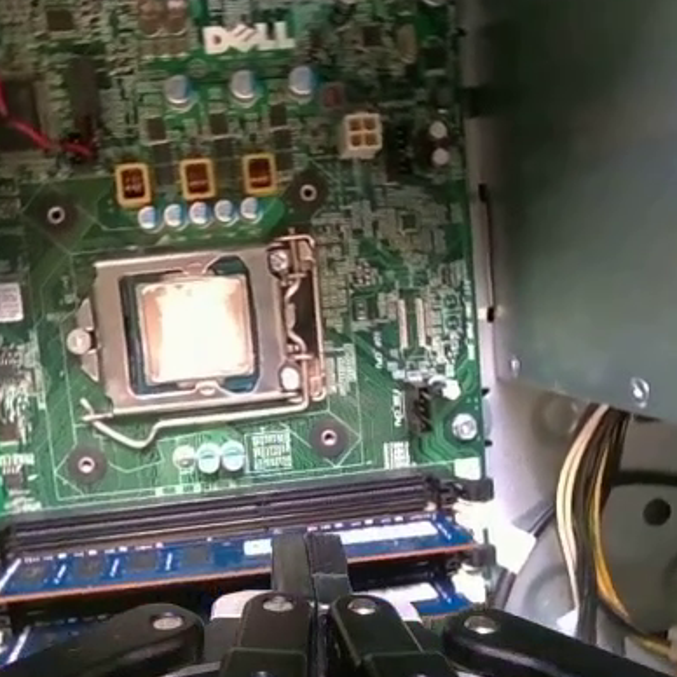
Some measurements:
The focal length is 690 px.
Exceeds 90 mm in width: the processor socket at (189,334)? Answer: no
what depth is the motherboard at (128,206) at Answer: It's about 201 mm away.
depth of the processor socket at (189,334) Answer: Approximately 204 mm.
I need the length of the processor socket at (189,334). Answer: Maybe 73 mm.
